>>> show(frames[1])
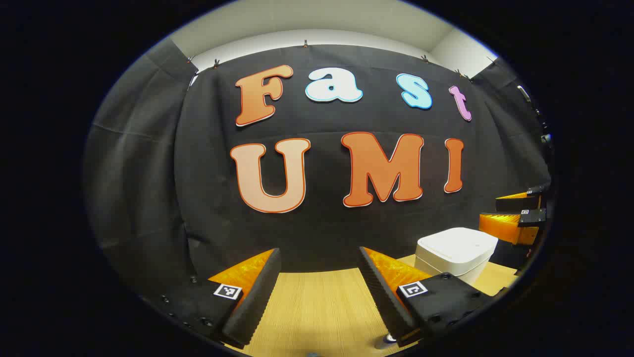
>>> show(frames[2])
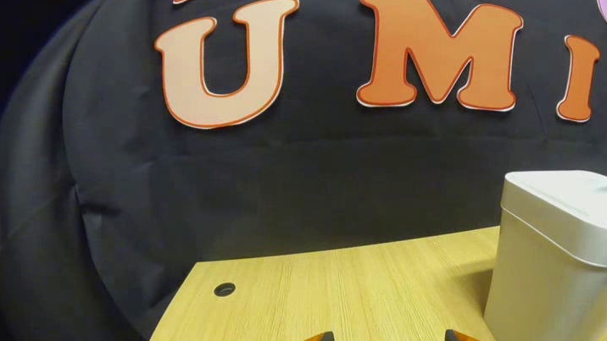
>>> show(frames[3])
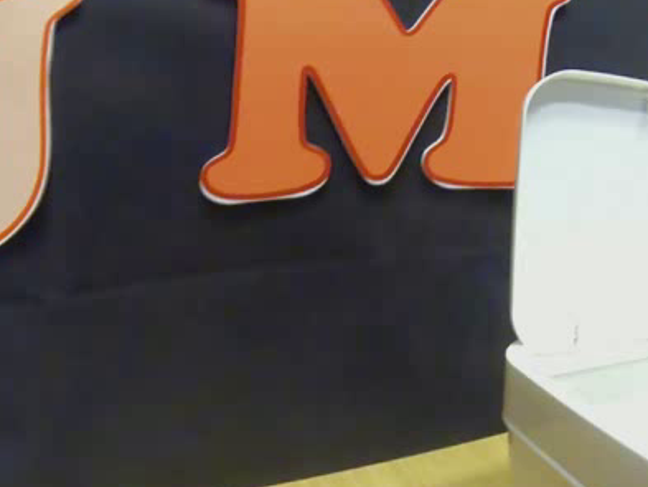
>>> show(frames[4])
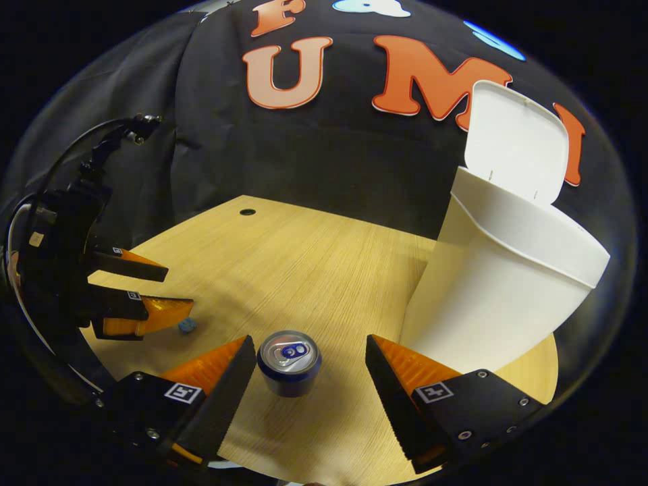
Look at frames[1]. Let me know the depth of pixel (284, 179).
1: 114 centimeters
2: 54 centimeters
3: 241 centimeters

2: 54 centimeters

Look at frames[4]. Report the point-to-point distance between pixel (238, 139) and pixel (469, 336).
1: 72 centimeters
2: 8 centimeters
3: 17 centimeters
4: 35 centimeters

1: 72 centimeters

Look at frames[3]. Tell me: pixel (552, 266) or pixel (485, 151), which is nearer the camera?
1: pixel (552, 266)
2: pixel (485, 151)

1: pixel (552, 266)

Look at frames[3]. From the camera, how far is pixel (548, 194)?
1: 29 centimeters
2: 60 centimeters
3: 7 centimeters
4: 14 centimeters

1: 29 centimeters

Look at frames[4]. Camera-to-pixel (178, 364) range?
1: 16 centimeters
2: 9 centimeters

1: 16 centimeters

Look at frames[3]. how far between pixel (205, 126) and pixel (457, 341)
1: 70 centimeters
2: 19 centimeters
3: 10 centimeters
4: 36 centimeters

4: 36 centimeters

